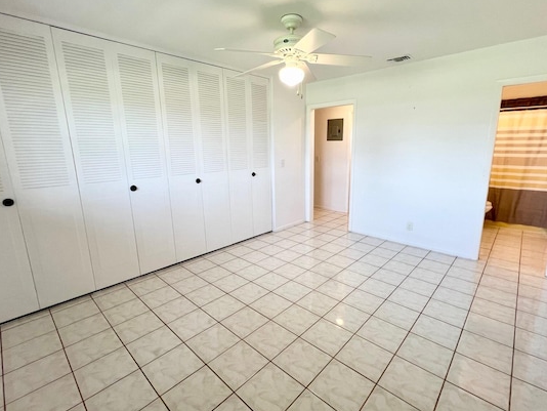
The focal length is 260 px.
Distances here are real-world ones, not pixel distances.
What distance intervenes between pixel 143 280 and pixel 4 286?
1004mm

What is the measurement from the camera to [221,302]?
237 centimetres

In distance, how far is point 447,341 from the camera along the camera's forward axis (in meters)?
1.81

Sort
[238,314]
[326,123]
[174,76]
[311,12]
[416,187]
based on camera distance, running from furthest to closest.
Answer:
[326,123], [416,187], [174,76], [238,314], [311,12]

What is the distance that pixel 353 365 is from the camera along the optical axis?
1.66 metres

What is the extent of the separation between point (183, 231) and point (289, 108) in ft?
7.77

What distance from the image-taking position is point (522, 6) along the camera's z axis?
1.73m

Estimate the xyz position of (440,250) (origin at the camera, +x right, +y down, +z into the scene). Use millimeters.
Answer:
(2126, 566, 3210)

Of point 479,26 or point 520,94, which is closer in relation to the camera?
point 479,26

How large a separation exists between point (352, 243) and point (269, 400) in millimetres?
2514

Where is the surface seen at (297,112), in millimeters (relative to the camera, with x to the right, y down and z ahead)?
(399, -1490, 4116)

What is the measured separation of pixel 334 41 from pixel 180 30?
1.37 meters

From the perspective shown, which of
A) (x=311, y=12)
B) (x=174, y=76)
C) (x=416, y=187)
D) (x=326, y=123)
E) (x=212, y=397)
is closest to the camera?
(x=212, y=397)

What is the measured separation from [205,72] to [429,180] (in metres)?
2.97

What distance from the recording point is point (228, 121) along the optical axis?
10.7 ft

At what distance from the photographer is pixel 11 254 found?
213 centimetres

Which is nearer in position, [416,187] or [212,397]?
[212,397]

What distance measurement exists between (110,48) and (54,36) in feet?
1.22

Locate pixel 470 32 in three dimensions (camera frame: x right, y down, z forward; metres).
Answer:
(1.72, -1.51, 2.16)

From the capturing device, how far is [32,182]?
7.04 feet

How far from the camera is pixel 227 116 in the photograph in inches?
128

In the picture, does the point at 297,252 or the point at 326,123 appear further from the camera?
the point at 326,123

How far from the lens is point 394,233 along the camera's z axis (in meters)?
3.60
